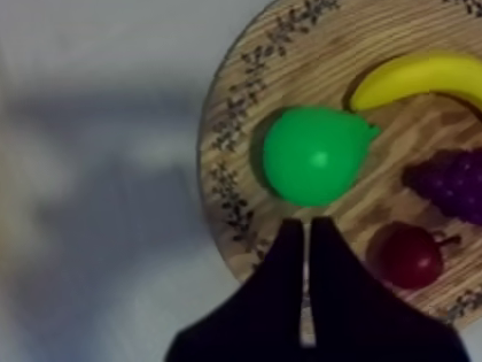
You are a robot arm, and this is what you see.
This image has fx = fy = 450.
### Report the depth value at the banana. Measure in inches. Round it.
13

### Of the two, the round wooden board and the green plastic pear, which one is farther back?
round wooden board

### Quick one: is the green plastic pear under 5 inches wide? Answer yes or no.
Yes

